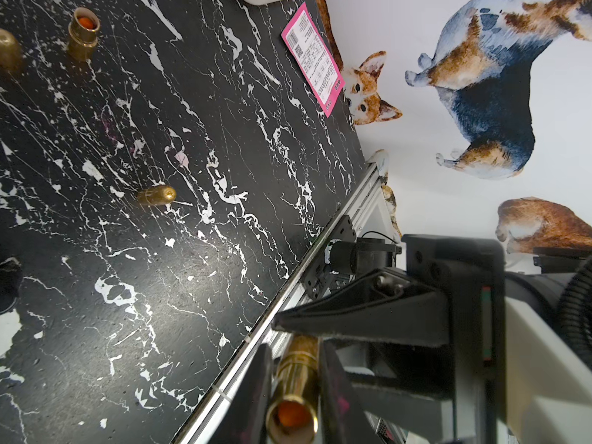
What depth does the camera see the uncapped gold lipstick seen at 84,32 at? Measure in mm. About 202 millimetres.
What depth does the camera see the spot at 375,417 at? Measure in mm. About 118 millimetres.
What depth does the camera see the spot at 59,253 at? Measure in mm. About 233 millimetres.
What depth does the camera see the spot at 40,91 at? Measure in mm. About 222 millimetres.
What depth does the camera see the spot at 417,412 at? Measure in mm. About 105 millimetres.
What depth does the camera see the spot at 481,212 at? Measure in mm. About 601 millimetres.
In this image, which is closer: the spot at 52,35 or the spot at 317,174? the spot at 52,35
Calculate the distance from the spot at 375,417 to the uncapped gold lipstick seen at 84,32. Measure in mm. 326 millimetres or so.
